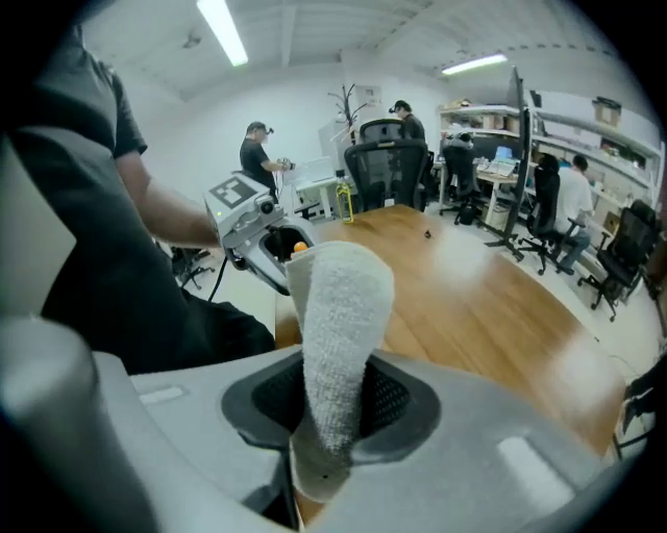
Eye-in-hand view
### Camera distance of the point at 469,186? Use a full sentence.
The point at 469,186 is at a depth of 59.4 in.

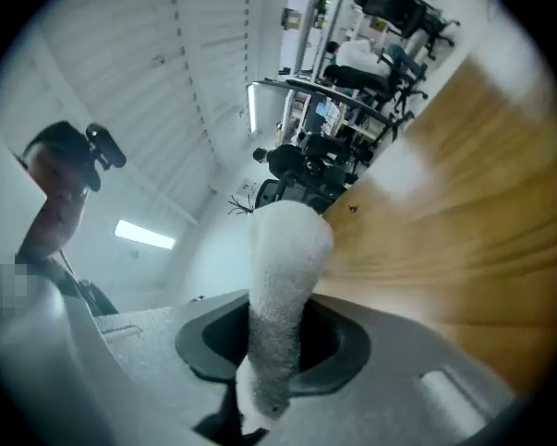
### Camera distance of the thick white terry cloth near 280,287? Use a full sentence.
The thick white terry cloth near 280,287 is at a depth of 3.0 in.

